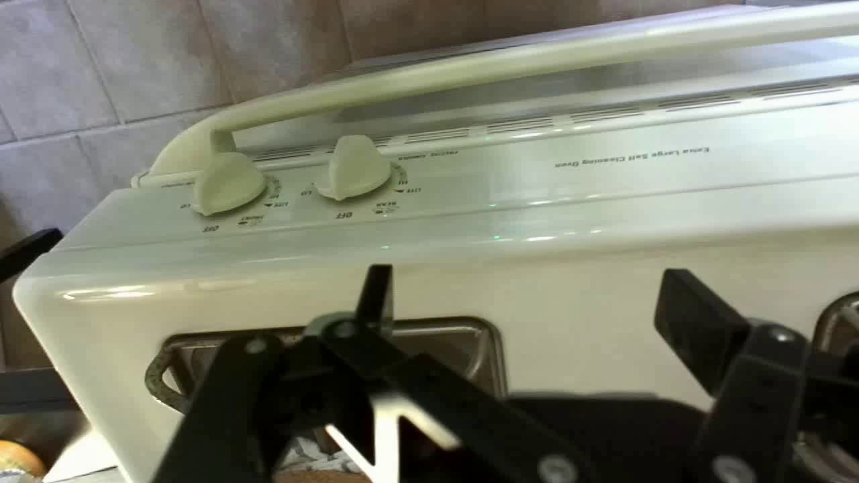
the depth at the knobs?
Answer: 0.316 m
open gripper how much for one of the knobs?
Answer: 0.037 m
